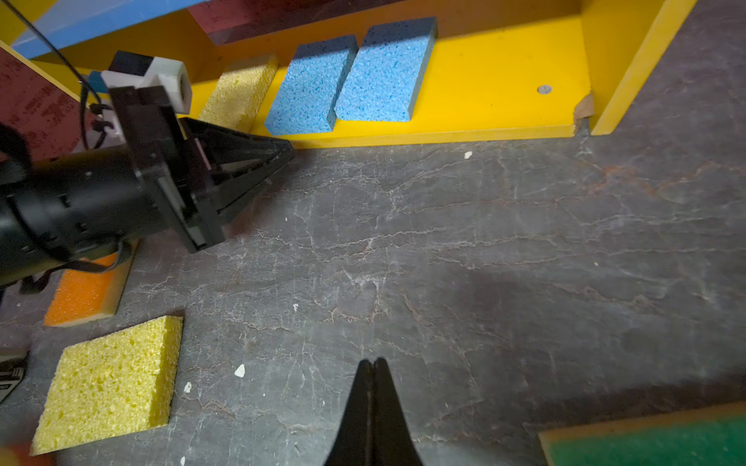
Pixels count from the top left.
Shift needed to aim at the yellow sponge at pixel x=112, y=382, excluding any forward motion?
8.1 inches to the left, then 4.3 inches down

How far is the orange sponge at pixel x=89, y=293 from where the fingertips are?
12.5 inches

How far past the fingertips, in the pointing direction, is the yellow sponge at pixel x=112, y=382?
2.8 inches

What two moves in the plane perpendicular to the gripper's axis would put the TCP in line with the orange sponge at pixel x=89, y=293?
10.8 inches to the left, then 3.2 inches down

